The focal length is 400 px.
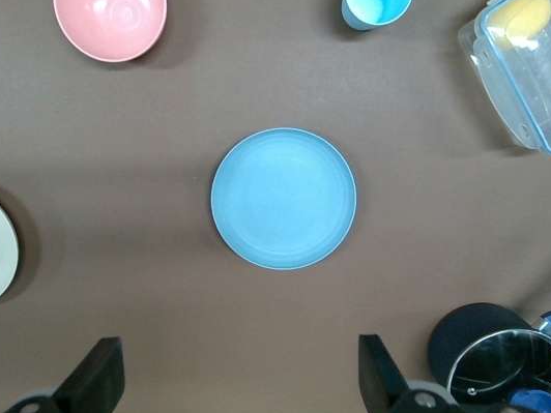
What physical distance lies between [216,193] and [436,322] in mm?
383

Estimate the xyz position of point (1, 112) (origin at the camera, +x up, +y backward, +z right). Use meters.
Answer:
(0.130, -0.538, -0.378)

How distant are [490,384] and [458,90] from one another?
17.16 inches

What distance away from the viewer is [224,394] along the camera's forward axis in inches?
25.12

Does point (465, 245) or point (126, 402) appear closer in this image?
point (465, 245)

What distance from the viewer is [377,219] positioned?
57.7cm

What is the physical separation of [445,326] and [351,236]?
193mm

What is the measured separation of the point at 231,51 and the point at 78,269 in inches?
15.21

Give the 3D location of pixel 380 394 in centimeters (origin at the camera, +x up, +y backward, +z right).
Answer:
(-5.6, -12.1, 3.1)

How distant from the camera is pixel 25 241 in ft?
1.900

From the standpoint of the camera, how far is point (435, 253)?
1.930ft

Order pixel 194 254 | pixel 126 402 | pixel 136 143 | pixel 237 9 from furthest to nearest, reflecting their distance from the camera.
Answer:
pixel 126 402 → pixel 194 254 → pixel 136 143 → pixel 237 9

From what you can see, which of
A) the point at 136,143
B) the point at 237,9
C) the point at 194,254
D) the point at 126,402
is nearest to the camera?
the point at 237,9

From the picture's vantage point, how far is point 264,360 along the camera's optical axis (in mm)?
625

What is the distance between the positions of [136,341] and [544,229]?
2.059 feet

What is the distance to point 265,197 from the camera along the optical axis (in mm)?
564

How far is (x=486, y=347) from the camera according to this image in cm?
58.8

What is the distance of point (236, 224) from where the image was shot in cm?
56.8

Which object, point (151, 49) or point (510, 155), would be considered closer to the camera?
point (151, 49)

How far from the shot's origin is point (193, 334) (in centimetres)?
61.4

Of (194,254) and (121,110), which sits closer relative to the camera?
(121,110)

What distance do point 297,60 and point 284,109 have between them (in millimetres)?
66

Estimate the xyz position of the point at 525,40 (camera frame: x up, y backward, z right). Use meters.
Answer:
(0.192, -0.459, 0.289)
